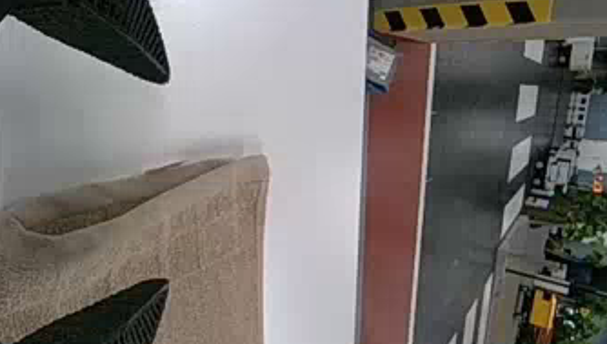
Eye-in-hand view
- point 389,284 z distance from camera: 108.9 inches.
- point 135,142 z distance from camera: 9.7 inches.
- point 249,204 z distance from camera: 12.2 inches.
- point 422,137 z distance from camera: 112.4 inches.
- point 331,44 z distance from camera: 14.8 inches.
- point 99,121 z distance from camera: 9.1 inches.
